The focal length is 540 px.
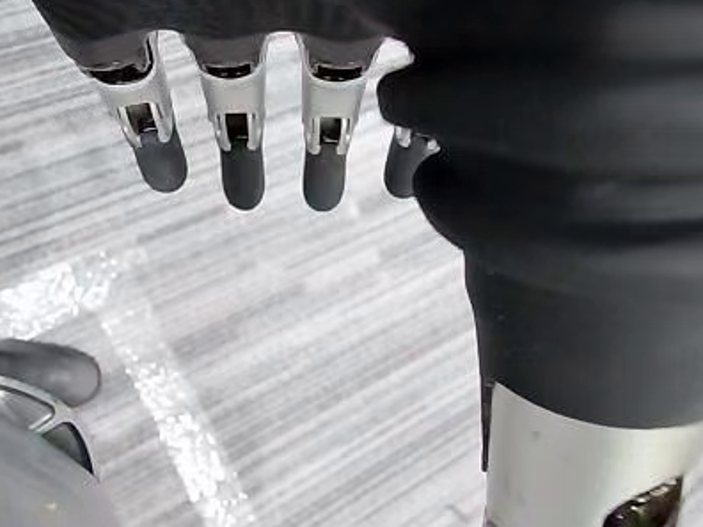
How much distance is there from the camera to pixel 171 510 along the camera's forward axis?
1.720 feet

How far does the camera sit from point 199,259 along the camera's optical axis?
0.580 m

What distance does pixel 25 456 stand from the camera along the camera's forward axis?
146mm

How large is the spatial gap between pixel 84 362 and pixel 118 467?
114 millimetres

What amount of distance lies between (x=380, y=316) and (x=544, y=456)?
595 mm

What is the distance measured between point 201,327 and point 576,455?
53.3 centimetres

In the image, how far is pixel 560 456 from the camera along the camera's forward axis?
0.076 meters

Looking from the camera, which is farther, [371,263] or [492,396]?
[371,263]

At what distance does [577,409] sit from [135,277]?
1.768 feet

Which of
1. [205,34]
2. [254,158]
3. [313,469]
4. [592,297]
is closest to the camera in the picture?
[592,297]

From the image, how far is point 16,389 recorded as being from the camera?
0.637 ft

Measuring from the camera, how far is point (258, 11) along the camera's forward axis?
9.2cm

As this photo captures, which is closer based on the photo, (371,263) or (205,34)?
(205,34)

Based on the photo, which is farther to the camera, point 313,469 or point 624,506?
point 313,469

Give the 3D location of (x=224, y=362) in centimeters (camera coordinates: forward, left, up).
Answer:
(57.4, 14.0, -11.0)

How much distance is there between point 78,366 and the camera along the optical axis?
1.625 feet

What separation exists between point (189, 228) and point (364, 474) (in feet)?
1.166

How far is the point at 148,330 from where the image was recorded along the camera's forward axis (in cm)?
54.4

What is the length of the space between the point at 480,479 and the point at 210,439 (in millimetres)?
365

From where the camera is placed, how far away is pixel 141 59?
0.417 feet

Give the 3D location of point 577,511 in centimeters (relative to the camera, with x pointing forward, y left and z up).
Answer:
(7.9, -3.3, -3.7)

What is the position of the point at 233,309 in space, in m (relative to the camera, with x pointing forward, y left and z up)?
(0.588, 0.132, -0.052)

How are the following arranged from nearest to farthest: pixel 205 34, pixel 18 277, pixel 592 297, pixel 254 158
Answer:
pixel 592 297, pixel 205 34, pixel 254 158, pixel 18 277
